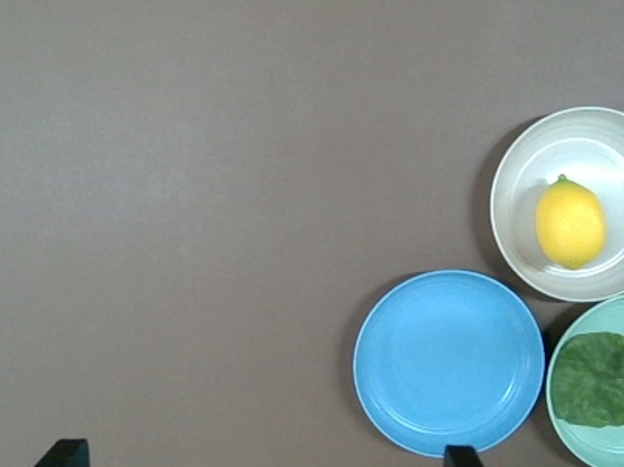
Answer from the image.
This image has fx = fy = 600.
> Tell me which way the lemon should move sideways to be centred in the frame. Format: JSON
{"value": "left"}
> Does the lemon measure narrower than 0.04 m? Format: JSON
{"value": false}
